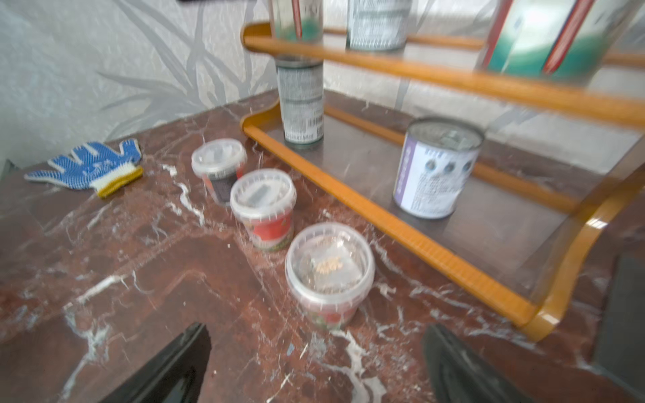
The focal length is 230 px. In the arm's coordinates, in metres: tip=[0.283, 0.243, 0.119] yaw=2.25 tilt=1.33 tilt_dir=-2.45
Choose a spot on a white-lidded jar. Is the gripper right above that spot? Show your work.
White-lidded jar: at (330, 256)
Spot straight below the gripper: (324, 400)
Gap right in the image ≈ 0.008 m
Gap up in the image ≈ 0.075 m
Image right, in the arm's axes = (cos(yaw), sin(yaw)) = (cos(2.25), sin(2.25)) = (-0.628, 0.778)
Image up, in the arm's axes = (-sin(yaw), cos(yaw)) = (-0.778, -0.628)
Move = gap right × image right + gap up × image up = 0.008 × (-0.628, 0.778) + 0.075 × (-0.778, -0.628) = (-0.063, -0.041) m
Target = tip + move = (0.283, 0.243) + (-0.063, -0.041) = (0.220, 0.202) m
Distance to move = √((-0.063)² + (-0.041)²) = 0.075 m
Lined up (within 0.02 m)? 0.075 ≥ 0.02, so no
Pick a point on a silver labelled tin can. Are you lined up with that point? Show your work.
Silver labelled tin can: at (442, 144)
Spot straight below the gripper: (324, 400)
Gap right in the image ≈ 0.121 m
Gap up in the image ≈ 0.162 m
Image right, in the arm's axes = (cos(yaw), sin(yaw)) = (cos(2.25), sin(2.25)) = (-0.628, 0.778)
Image up, in the arm's axes = (-sin(yaw), cos(yaw)) = (-0.778, -0.628)
Move = gap right × image right + gap up × image up = 0.121 × (-0.628, 0.778) + 0.162 × (-0.778, -0.628) = (-0.202, -0.008) m
Target = tip + move = (0.283, 0.243) + (-0.202, -0.008) = (0.081, 0.235) m
Distance to move = √((-0.202)² + (-0.008)²) = 0.202 m
Lined up (within 0.02 m)? 0.202 ≥ 0.02, so no
